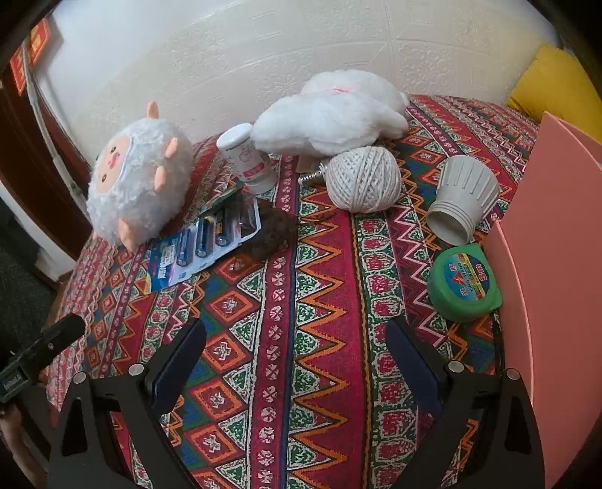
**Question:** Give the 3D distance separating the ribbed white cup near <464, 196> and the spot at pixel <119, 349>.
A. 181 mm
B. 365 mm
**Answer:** B

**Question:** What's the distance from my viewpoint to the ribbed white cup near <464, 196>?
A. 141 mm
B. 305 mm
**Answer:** A

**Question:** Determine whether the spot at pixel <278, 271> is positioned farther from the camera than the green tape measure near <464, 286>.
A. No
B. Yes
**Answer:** B

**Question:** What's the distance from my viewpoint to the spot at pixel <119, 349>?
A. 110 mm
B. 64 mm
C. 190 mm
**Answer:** C

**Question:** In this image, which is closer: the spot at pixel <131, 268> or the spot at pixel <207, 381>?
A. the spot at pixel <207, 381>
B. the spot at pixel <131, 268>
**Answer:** A

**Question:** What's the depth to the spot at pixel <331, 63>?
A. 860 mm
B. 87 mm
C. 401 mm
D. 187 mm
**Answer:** C

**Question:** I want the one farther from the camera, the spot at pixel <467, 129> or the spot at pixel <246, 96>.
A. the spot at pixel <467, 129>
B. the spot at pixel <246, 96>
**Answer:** B

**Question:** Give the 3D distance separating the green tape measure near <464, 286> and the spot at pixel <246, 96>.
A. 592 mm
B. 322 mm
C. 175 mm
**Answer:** A

